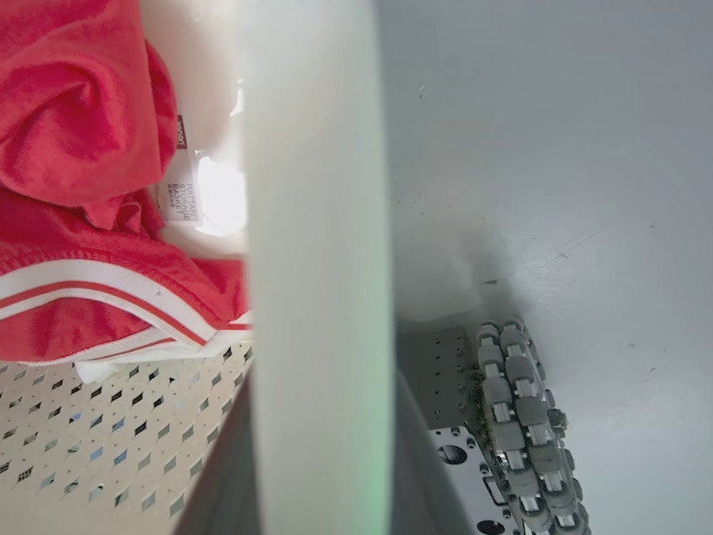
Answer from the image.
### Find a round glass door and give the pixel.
no round glass door in view

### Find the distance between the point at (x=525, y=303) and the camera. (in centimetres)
45.0 cm

